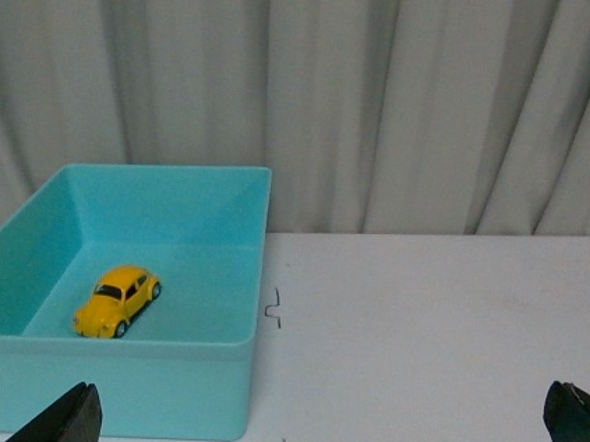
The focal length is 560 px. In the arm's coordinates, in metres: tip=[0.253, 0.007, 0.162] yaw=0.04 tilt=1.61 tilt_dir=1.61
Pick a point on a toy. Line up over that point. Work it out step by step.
Toy: at (127, 289)
Spot straight below the gripper: below the image
Offset right in the image: about -0.129 m
Offset up in the image: about 0.366 m
Image right, in the arm's axes = (cos(yaw), sin(yaw)) = (cos(0.04), sin(0.04)) = (0.999, 0.040)
Image up, in the arm's axes = (-sin(yaw), cos(yaw)) = (-0.040, 0.999)
Move = offset right * image right + offset up * image up = -0.129 * (0.999, 0.040) + 0.366 * (-0.040, 0.999) = (-0.144, 0.360) m
Goal = tip + move = (0.253, 0.007) + (-0.144, 0.360) = (0.109, 0.367) m
Length of the move = sqrt((-0.144)^2 + 0.360^2) = 0.388 m
Lined up already (within 0.02 m)? 0.388 >= 0.02, so no
